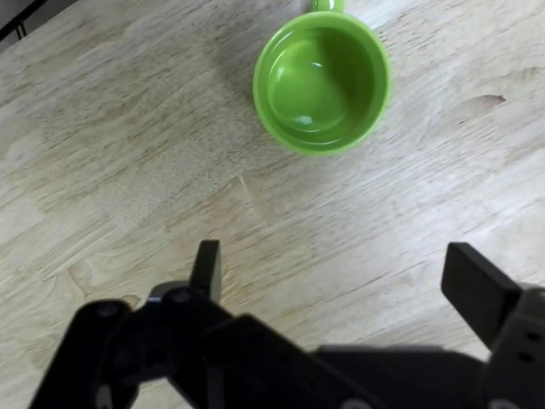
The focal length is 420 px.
Input: At what distance from the camera does the surface at column 185, row 227 appear, in centimetres? No need to be exact. Spell it out.
Output: thirty-nine centimetres
Input: closer to camera: the surface at column 100, row 268 or the mug at column 320, row 86?
Output: the mug at column 320, row 86
Input: Give an estimate of the distance between the mug at column 320, row 86 and the surface at column 212, row 77. (Unit: centimetres) No need to be exact. Spell it out.
Output: nine centimetres
Input: So is the surface at column 271, row 86 further from the camera than 15 centimetres, would you say? Answer yes or no.
Output: yes
Input: So how far away from us is the surface at column 38, row 257 in this picture, in centimetres? No need to be exact. Spell it out.
Output: forty centimetres
Input: Less than 68 centimetres between the lens and the surface at column 145, row 166? Answer yes or no.
Output: yes
